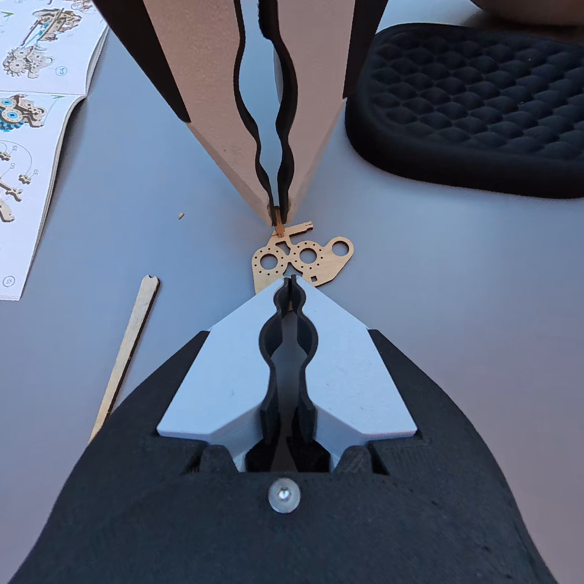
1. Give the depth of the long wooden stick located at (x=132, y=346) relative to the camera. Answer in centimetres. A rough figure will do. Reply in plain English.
The long wooden stick located at (x=132, y=346) sits about 14 cm away.
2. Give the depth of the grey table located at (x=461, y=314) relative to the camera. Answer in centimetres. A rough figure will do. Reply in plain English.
The grey table located at (x=461, y=314) sits about 15 cm away.
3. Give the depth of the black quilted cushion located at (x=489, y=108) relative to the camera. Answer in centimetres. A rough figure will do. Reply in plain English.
The black quilted cushion located at (x=489, y=108) sits about 18 cm away.
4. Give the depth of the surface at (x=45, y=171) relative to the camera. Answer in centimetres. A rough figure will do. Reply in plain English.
The surface at (x=45, y=171) sits about 18 cm away.
